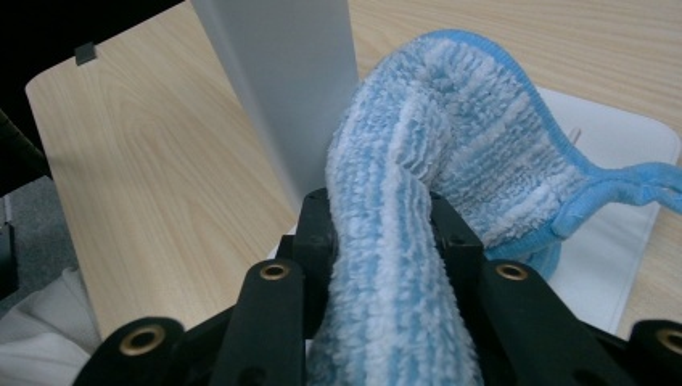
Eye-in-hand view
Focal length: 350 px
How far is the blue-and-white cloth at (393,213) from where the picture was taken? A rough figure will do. 3 inches.
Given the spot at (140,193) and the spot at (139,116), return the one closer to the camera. The spot at (140,193).
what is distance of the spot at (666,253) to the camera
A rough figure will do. 5 inches.
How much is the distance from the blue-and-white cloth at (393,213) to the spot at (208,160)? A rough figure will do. 7 inches.
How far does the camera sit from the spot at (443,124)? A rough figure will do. 4 inches.
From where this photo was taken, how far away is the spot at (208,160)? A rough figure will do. 9 inches.
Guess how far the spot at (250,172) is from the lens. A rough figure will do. 8 inches.
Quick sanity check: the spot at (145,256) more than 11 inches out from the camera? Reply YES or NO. NO.
